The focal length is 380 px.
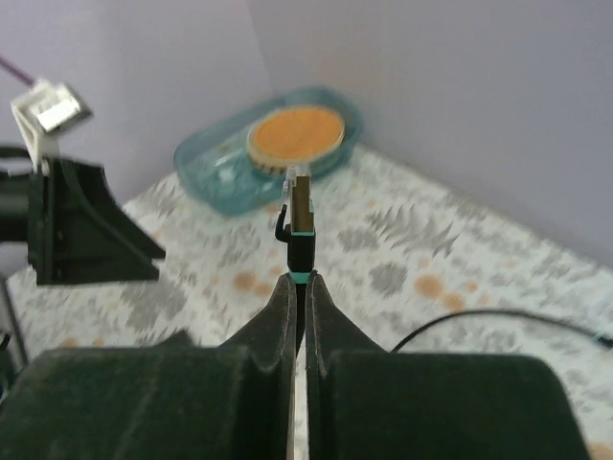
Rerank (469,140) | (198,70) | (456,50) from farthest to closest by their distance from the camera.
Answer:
(198,70)
(469,140)
(456,50)

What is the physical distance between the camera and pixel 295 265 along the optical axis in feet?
0.436

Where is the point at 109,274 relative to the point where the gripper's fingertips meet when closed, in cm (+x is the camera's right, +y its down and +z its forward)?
(-16.1, 1.4, 15.9)

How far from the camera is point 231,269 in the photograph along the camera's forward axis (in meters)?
0.639

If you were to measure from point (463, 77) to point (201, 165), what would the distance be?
0.570 metres

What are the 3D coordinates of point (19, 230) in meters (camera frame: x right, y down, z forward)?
(-0.237, -0.003, 0.307)

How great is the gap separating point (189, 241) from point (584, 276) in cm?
63.2

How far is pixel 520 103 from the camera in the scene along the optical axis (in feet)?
1.594

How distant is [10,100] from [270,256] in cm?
53.0

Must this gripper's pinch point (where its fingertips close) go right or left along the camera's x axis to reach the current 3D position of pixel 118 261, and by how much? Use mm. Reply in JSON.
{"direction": "left", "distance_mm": 155}

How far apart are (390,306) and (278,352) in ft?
1.603

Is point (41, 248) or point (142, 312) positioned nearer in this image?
point (41, 248)

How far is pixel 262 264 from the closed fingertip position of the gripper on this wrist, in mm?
492

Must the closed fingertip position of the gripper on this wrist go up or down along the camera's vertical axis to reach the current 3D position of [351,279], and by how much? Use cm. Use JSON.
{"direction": "down", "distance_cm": 5.0}

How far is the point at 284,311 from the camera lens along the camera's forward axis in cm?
10.2

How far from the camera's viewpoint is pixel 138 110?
791 mm

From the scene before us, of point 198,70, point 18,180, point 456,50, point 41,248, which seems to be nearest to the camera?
point 41,248

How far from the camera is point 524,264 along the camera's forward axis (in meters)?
0.540

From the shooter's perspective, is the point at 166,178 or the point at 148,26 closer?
the point at 148,26

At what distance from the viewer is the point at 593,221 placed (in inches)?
19.75

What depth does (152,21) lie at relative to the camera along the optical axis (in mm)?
728

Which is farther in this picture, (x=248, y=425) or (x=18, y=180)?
(x=18, y=180)

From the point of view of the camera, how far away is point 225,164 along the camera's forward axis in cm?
84.1

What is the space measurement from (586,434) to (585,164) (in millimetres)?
314

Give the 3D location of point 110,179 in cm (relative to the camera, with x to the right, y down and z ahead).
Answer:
(-43.3, -12.0, 82.4)

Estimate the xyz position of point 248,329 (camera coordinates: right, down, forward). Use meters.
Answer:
(-0.014, 0.023, 0.091)

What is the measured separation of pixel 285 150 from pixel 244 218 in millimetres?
158
